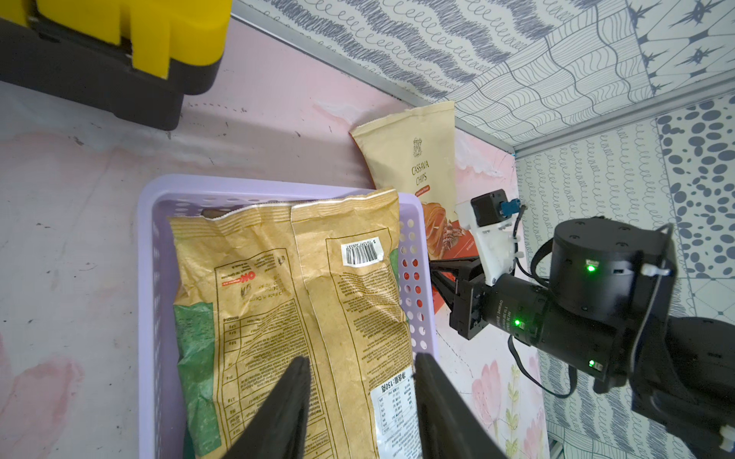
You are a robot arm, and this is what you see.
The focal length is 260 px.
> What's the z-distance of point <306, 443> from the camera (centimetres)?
19.9cm
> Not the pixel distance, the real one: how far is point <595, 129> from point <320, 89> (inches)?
27.2in
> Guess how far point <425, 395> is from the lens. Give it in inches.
3.2in
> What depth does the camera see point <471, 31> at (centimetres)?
36.2cm
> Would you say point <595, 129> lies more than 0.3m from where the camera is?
yes
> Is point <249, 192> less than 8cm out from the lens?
no
